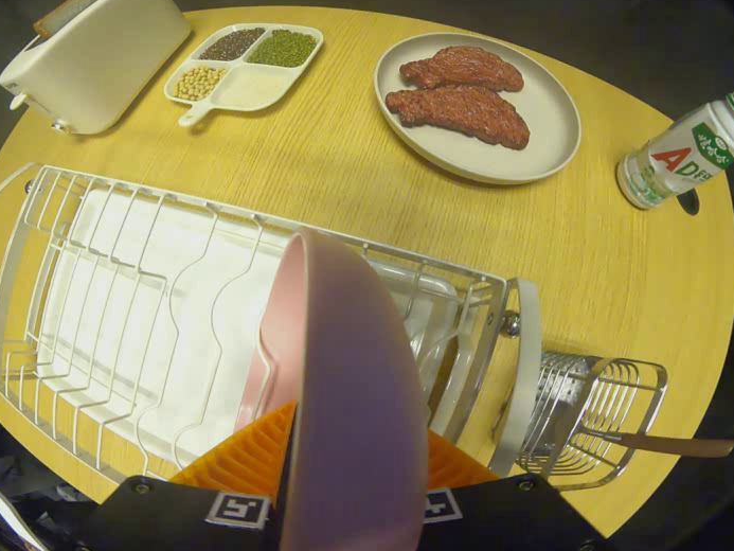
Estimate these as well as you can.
Pixel (565, 323) is how far from the camera?
approx. 9.6 inches

I need to know which of pixel (601, 88) and pixel (433, 379) is farther from the camera.
pixel (601, 88)

I'd like the distance from the camera to pixel (427, 306).
approx. 9.6 inches

distance camera pixel (246, 327)
approx. 9.6 inches

